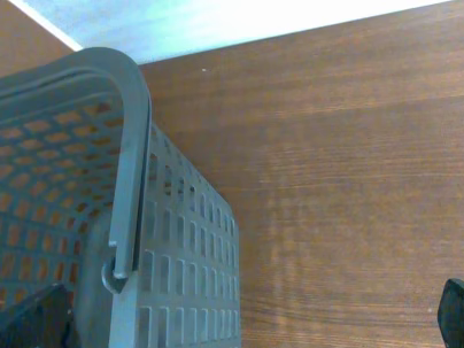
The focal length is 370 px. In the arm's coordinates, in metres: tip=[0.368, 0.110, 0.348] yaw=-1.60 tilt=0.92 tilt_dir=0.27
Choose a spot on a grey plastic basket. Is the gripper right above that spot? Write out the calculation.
Grey plastic basket: at (44, 183)
Where the gripper would land: (375, 323)
Offset right in the image ≈ -0.341 m
Offset up in the image ≈ 0.148 m
Image right, in the arm's axes = (cos(yaw), sin(yaw)) = (cos(-1.60), sin(-1.60)) = (-0.029, -1.000)
Image up, in the arm's axes = (-sin(yaw), cos(yaw)) = (1.000, -0.029)
Move = offset right × image right + offset up × image up = -0.341 × (-0.029, -1.000) + 0.148 × (1.000, -0.029) = (0.158, 0.337) m
Goal = tip + move = (0.368, 0.110) + (0.158, 0.337) = (0.526, 0.447) m
Length of the move = √(0.158² + 0.337²) = 0.372 m
Lined up (within 0.02 m)? 0.372 ≥ 0.02, so no
